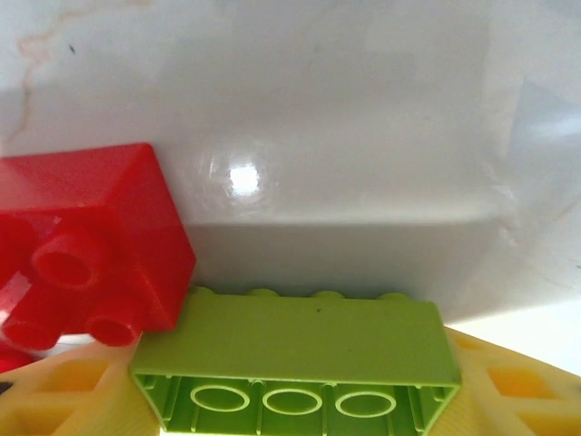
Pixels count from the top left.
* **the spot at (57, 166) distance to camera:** 6.3 centimetres
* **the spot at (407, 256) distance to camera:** 8.2 centimetres
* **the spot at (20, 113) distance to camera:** 6.2 centimetres
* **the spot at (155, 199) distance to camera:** 6.6 centimetres
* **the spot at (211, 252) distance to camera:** 8.2 centimetres
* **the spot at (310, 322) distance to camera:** 7.6 centimetres
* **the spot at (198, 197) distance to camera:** 7.2 centimetres
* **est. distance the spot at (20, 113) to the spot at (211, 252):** 4.4 centimetres
